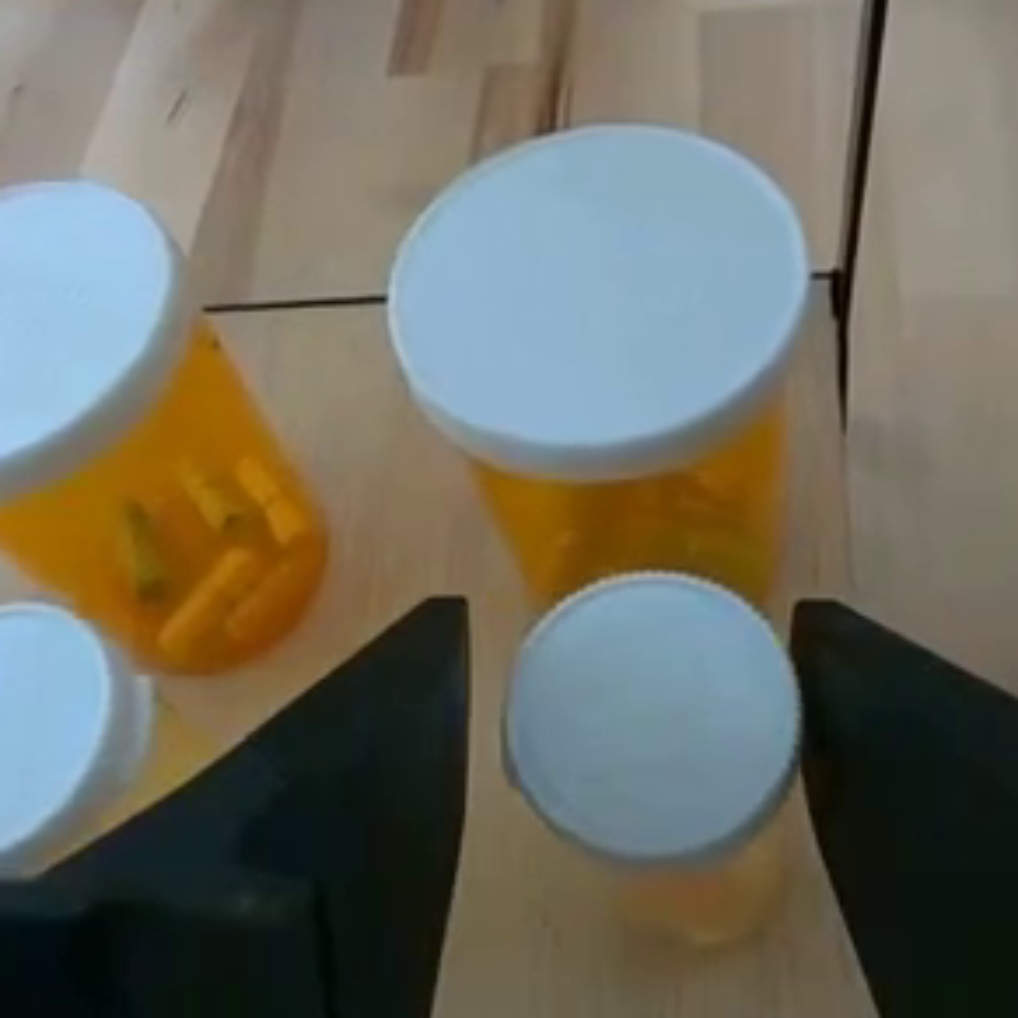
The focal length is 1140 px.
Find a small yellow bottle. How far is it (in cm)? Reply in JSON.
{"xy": [652, 725], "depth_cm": 9.8}
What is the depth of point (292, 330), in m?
0.248
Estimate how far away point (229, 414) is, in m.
0.150
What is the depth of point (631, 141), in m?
0.128
